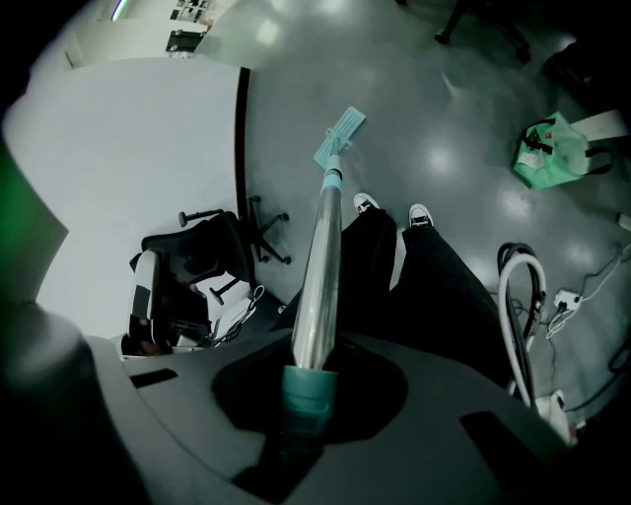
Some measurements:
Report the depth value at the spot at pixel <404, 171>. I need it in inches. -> The depth is 23 inches.
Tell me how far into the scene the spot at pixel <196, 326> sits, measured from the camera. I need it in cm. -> Looks like 17 centimetres.
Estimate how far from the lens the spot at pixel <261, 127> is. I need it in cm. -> The depth is 94 centimetres.
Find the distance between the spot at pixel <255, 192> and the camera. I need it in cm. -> About 126 centimetres from the camera.
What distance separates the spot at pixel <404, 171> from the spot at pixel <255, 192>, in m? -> About 1.19 metres.
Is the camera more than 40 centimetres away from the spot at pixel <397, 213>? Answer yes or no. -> yes
